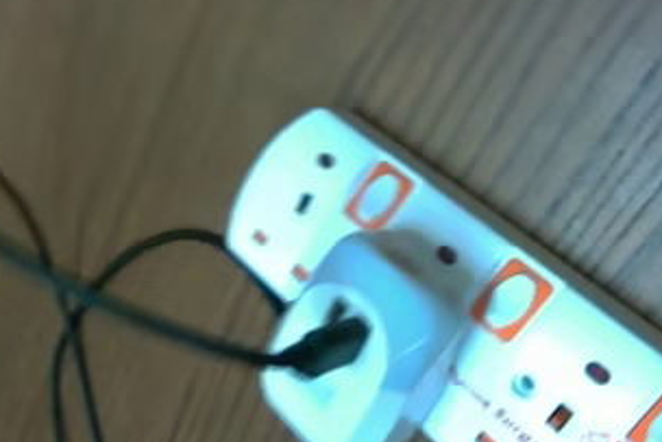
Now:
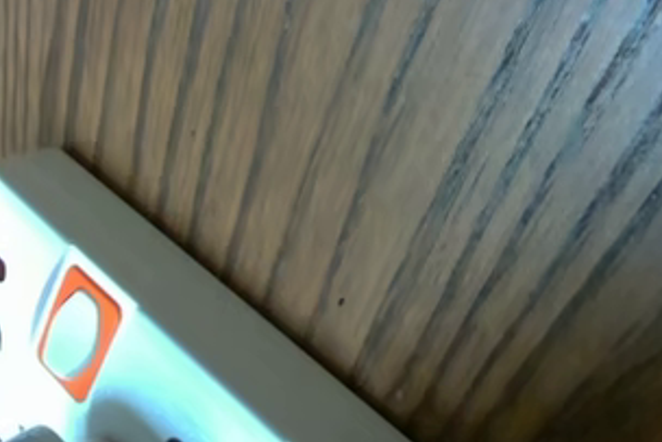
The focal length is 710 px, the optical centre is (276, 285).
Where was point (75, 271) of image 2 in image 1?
[384, 164]
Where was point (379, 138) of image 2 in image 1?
[578, 105]
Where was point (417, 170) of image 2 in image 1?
[595, 121]
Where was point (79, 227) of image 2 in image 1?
[382, 145]
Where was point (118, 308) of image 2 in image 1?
[412, 182]
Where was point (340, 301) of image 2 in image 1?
[536, 190]
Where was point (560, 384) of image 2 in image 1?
[654, 219]
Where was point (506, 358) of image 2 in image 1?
[628, 210]
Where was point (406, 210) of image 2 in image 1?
[586, 140]
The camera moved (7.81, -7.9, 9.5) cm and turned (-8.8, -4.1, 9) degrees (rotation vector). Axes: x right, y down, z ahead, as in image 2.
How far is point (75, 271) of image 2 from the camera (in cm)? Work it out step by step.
Same point in image 1: (384, 164)
Lens distortion: small
Corrected for the turn = (384, 164) rotated by (8.8, 4.1, -9) degrees = (412, 25)
Parallax in x = 412 - 75 = 337 px
Pixels from centre = 412 - 276 = 136 px
Depth = (focal length * move right - pixels from centre * move ahead) / parallax = (710 * 7.81 - 136 * 9.5) / 337 = (5545.1 - 1292) / 337 = 4253.1 / 337 = 12.6 cm
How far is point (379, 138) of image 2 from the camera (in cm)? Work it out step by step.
Same point in image 1: (578, 105)
Lens distortion: small
Corrected for the turn = (578, 105) rotated by (8.8, 4.1, -9) degrees = (616, -80)
Parallax in x = 616 - 379 = 237 px
Pixels from centre = 616 - 276 = 340 px
Depth = (focal length * move right - pixels from centre * move ahead) / parallax = (710 * 7.81 - 340 * 9.5) / 237 = (5545.1 - 3230) / 237 = 2315.1 / 237 = 9.8 cm
